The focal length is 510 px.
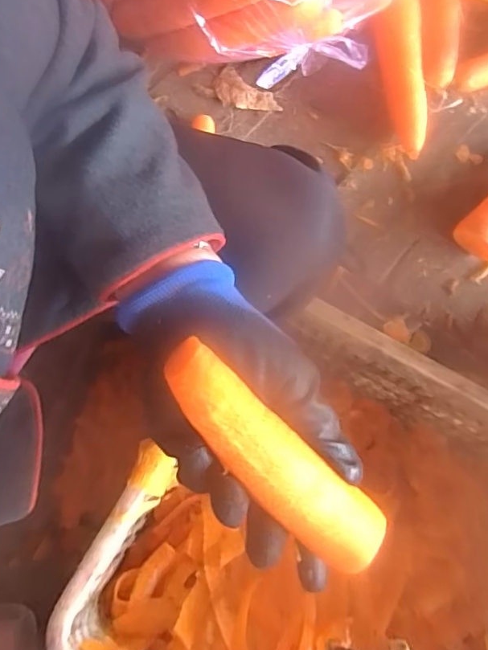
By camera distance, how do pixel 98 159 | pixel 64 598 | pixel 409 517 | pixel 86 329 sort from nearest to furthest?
pixel 98 159, pixel 64 598, pixel 409 517, pixel 86 329

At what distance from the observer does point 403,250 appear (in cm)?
50.4

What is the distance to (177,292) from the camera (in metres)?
0.288

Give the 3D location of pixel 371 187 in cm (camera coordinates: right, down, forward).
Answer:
(13.6, -15.0, 51.8)

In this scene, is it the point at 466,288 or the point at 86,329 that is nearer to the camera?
the point at 466,288

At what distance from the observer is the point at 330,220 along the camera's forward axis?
39.9cm

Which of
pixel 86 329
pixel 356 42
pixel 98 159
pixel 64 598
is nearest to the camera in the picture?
pixel 98 159

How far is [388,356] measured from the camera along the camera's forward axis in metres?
0.497

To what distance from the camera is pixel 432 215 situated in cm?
50.9

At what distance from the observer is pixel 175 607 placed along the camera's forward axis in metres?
0.526

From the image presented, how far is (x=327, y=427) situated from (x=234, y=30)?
372mm

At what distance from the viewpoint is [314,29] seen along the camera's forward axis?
45.8 cm

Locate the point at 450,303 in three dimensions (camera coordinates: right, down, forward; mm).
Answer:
(199, -27, 491)

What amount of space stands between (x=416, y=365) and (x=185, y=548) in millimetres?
280

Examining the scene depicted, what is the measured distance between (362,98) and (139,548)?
52.9 centimetres

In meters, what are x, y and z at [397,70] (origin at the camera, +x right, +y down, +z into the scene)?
(0.162, -0.269, 0.487)

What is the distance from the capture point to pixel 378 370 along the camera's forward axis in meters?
0.553

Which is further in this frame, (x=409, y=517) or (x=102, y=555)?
(x=409, y=517)

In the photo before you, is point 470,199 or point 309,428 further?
point 470,199

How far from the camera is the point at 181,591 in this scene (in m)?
0.530

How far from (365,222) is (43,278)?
1.025ft

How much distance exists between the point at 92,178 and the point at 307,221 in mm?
182

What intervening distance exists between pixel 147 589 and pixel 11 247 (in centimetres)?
39.4
